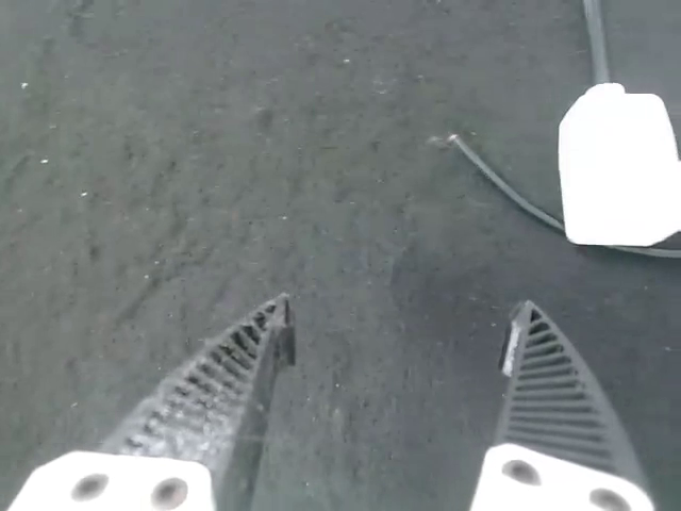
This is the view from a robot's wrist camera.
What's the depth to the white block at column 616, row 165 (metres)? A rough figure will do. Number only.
0.17
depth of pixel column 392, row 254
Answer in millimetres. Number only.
180
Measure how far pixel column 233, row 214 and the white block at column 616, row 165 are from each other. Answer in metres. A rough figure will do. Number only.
0.14
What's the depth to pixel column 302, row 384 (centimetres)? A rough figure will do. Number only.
17
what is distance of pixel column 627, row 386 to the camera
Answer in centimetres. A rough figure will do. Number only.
16
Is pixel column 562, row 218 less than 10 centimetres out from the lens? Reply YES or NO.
NO.
